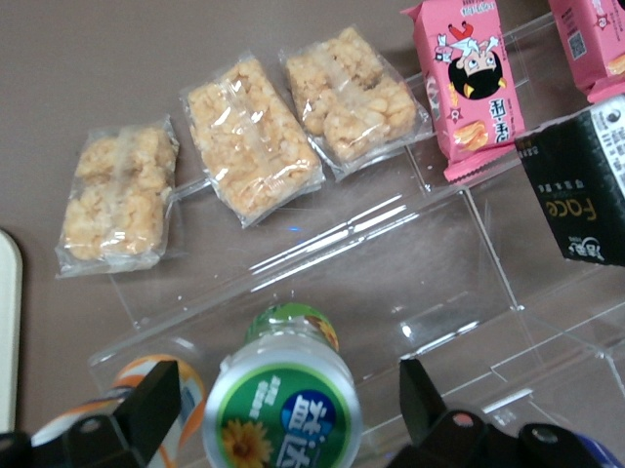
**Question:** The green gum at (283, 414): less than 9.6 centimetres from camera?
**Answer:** No.

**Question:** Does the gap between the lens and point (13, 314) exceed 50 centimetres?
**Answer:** No.

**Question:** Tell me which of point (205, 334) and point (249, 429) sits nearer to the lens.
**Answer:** point (249, 429)

